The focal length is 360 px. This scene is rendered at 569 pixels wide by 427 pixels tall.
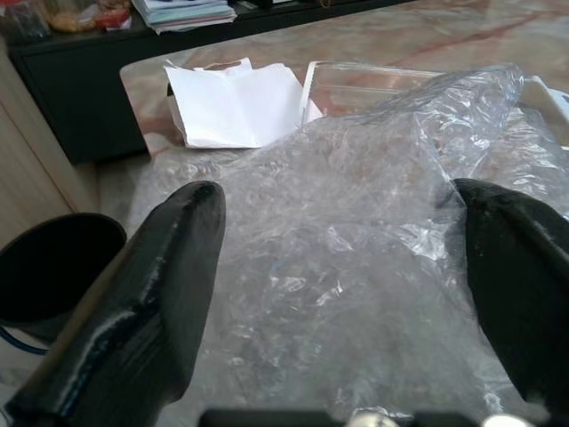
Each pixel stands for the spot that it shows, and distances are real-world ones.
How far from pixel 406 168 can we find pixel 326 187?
2.7 centimetres

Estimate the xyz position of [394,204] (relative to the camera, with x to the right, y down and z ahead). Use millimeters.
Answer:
(29, -3, 96)

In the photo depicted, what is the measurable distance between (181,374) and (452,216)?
71 mm

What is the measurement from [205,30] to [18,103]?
0.49 m

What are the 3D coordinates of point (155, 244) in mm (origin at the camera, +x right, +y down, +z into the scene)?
(-23, 5, 64)

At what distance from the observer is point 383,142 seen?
0.350 ft

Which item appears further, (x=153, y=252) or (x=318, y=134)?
(x=318, y=134)

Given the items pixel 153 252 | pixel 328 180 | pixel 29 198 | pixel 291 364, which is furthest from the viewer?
pixel 29 198

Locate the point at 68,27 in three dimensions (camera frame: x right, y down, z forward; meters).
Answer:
(-0.539, -0.470, 0.892)

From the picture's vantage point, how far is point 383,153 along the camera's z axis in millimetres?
106

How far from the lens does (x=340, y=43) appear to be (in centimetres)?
49.3

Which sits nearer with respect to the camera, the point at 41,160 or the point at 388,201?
the point at 388,201

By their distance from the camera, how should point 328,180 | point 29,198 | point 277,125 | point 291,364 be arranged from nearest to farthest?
point 291,364 < point 328,180 < point 277,125 < point 29,198

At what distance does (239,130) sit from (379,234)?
0.20 meters

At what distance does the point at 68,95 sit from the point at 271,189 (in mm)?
1002

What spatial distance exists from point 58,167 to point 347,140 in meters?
1.03

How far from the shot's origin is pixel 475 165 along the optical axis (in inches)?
4.25

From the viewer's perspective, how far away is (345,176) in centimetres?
11.4

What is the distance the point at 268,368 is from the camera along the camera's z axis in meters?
0.10

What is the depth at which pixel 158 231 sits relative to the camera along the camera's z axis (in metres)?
0.07

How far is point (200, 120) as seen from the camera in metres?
0.27

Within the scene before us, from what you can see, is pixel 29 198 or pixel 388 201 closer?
pixel 388 201

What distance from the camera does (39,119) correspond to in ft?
2.97
